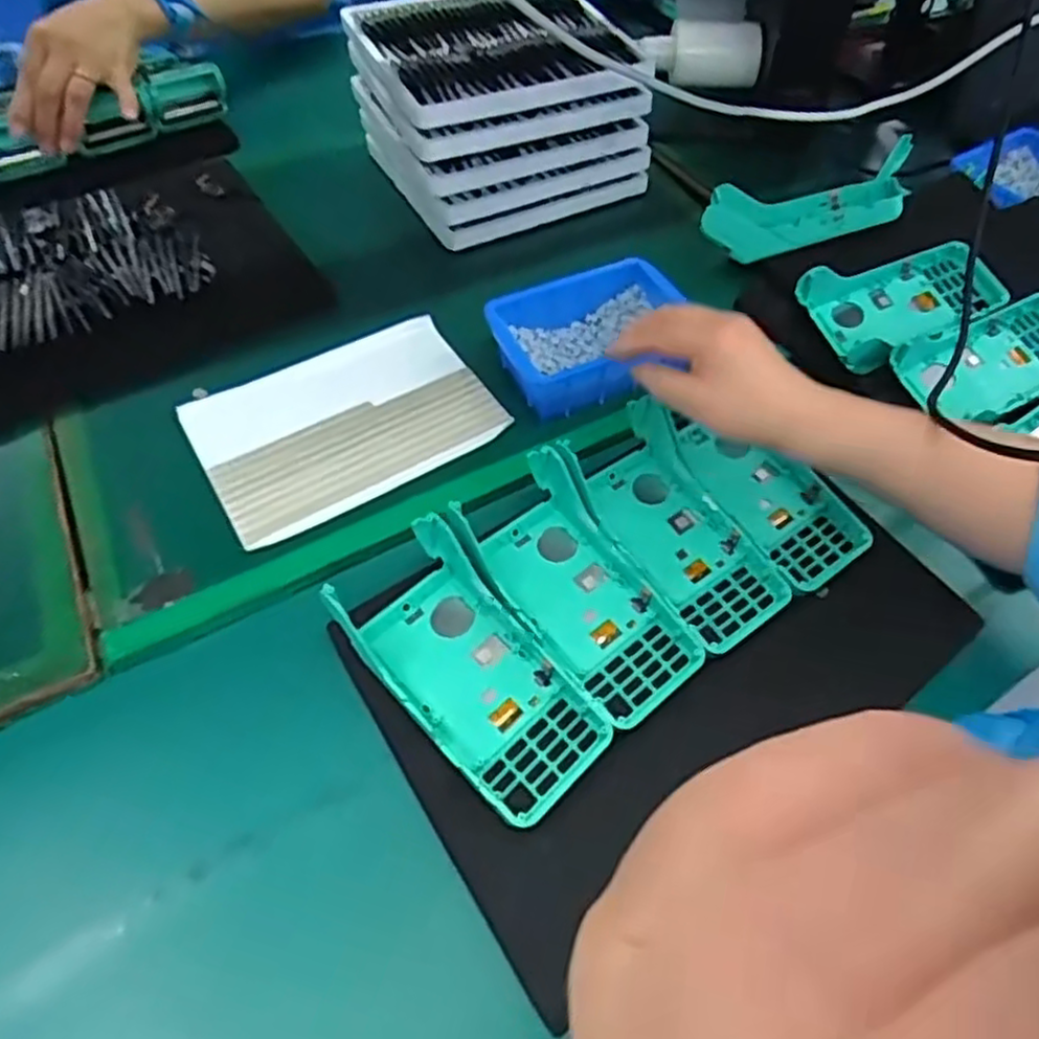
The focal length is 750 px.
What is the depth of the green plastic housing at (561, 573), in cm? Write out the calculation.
Edges: (454, 504), (629, 730)
Real size ≈ 17.9 cm
Apparent size = √((629 − 454)² + (730 − 504)²) = 286 px
Distance = focal length × real size / apparent size = 750 × 17.9 / 286 = 46.9 cm
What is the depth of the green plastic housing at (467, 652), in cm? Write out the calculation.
Edges: (327, 584), (529, 828)
Real size ≈ 18.3 cm
Apparent size = √((529 − 327)² + (828 − 584)²) = 317 px
Distance = focal length × real size / apparent size = 750 × 18.3 / 317 = 43.3 cm
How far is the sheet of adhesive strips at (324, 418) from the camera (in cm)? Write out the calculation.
Edges: (208, 482), (474, 373)
Real size ≈ 21.6 cm
Apparent size = √((474 − 208)² + (482 − 373)²) = 287 px
Distance = focal length × real size / apparent size = 750 × 21.6 / 287 = 56.4 cm
